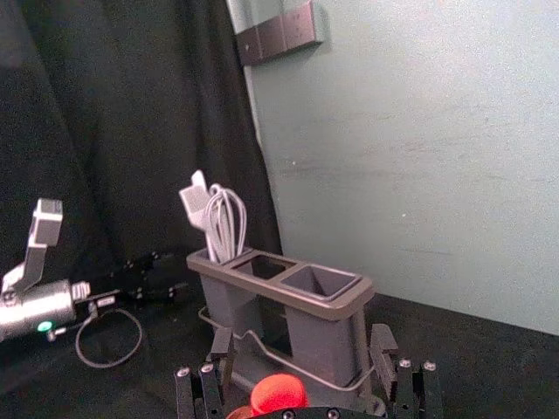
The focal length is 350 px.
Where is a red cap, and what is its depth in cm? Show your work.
Pixel: (278, 392)
Opposite edges: (251, 397), (304, 388)
Span in the image = √((304 - 251)² + (397 - 388)²) = 54 px
True span ≈ 2.9 cm
Distance = focal length × true span / span in the image = 350 × 2.9 / 54 = 18.8 cm
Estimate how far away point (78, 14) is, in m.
0.772
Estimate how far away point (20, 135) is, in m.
0.733
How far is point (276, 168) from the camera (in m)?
1.064
